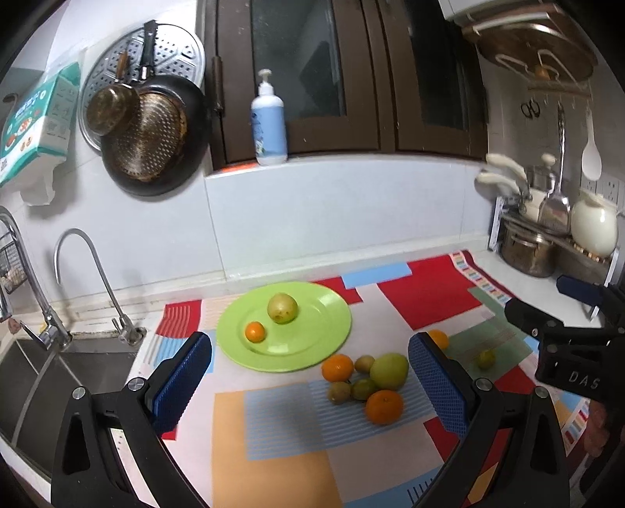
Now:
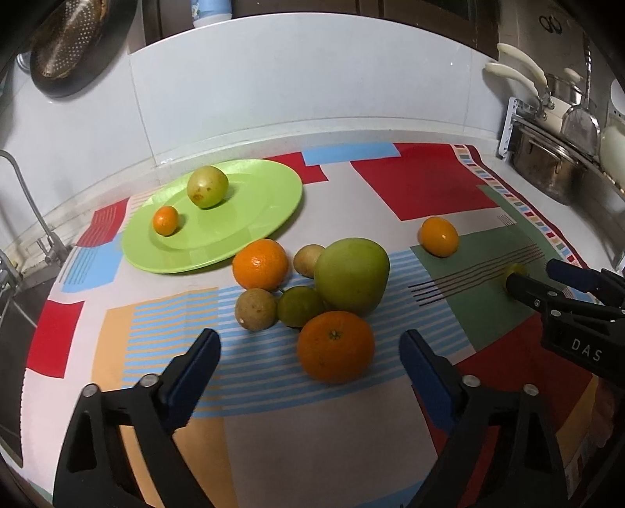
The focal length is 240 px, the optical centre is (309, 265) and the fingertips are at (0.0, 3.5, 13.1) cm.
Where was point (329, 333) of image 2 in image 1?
[383, 399]
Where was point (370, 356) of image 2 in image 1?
[401, 410]
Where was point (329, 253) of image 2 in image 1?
[378, 361]
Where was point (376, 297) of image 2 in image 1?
[403, 381]
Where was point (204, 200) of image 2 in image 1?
[282, 319]
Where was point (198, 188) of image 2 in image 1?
[279, 311]
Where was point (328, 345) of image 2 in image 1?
[383, 405]
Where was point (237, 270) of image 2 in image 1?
[326, 372]
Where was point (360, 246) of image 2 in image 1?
[395, 357]
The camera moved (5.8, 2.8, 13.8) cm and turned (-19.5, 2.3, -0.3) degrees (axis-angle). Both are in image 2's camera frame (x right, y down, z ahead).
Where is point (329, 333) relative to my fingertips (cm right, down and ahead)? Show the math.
Match in image 1: (383, 399)
Lens distortion: too large to triangulate
Depth by eye: about 11.6 cm
Right of the camera = (x - centre x) * depth / focal length = (329 - 309) * 11.6 / 240 = 1.0 cm
Down from the camera = (y - centre y) * depth / focal length = (333 - 265) * 11.6 / 240 = 3.3 cm
Offset = (right, down, depth) - fingertips = (1.0, 3.3, 11.6) - (0.0, 3.5, 13.1) = (1.0, -0.2, -1.5) cm
Would the fingertips close on that exact spot? yes
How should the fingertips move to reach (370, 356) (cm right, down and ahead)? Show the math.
Match in image 1: (401, 410)
Lens distortion: too large to triangulate
Depth by eye: about 11.7 cm
Right of the camera: about 3.2 cm
Down from the camera: about 4.8 cm
Offset = (right, down, depth) - fingertips = (3.2, 4.8, 11.7) - (0.0, 3.5, 13.1) = (3.2, 1.3, -1.4) cm
Would the fingertips close on that exact spot? maybe
